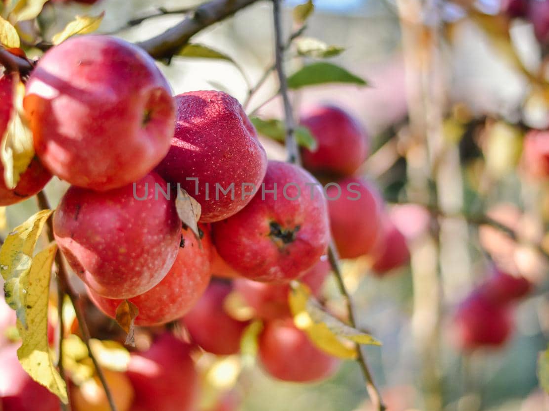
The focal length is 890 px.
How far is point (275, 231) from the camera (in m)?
0.53
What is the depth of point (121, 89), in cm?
43.6
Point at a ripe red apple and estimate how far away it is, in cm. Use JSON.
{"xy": [99, 112], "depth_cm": 43.1}
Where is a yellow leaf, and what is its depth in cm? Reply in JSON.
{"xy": [39, 326], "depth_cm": 47.1}
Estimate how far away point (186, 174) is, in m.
0.49
